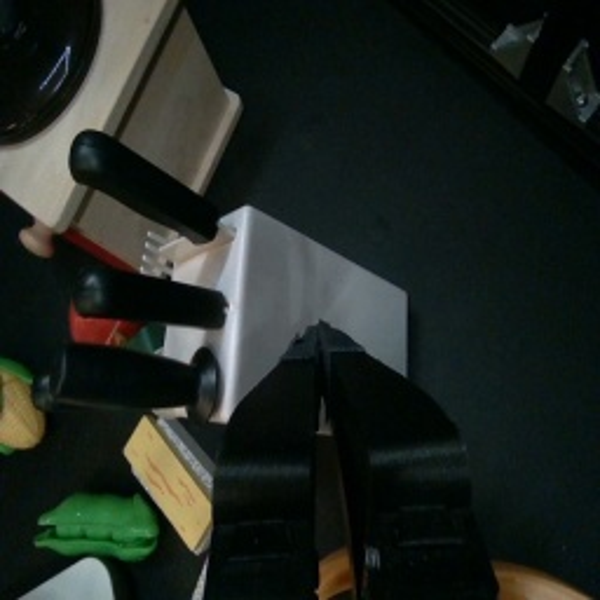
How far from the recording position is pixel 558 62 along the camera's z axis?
0.820 feet

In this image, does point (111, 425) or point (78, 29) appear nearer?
point (78, 29)

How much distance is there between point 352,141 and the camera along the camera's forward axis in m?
0.29

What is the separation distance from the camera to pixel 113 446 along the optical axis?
0.912 feet

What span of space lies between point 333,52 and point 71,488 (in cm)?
33.6

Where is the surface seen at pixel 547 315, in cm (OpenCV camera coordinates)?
(15.9, 0.8, 23.7)

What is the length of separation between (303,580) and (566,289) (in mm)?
247

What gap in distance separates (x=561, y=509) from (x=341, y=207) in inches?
7.92

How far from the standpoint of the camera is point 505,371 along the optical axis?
235mm

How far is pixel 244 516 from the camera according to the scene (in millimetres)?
71

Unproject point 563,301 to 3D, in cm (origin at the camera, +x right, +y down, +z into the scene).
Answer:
(17.0, 0.1, 23.6)

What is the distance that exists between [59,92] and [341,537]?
10.38 inches

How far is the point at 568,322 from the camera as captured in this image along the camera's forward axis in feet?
0.77

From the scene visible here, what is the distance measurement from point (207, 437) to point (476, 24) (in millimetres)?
310

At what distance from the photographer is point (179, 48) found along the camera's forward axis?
0.24m

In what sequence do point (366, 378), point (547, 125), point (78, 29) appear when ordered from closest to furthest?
point (366, 378) < point (78, 29) < point (547, 125)

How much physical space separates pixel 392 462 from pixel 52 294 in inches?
13.45

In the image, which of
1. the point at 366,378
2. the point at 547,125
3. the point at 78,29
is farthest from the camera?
the point at 547,125

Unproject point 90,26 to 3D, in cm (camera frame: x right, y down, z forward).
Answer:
(-12.5, -12.0, 21.5)

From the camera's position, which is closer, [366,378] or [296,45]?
[366,378]

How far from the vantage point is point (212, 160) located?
0.966 feet

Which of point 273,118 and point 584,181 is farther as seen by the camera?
point 273,118

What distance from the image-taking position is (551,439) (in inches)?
8.75
